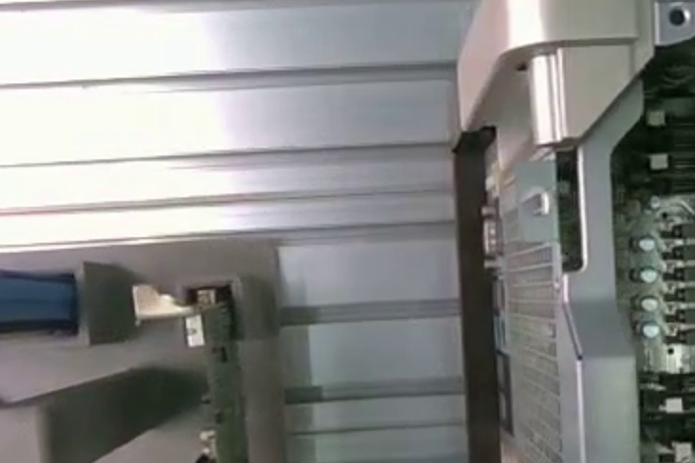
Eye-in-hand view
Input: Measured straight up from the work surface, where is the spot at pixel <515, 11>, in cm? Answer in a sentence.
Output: It's 16.1 centimetres up.
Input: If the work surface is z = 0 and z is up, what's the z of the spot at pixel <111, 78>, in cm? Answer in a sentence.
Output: Its height is 0.0 centimetres.
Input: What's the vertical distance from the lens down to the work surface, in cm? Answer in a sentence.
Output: The camera is at 37.8 centimetres.
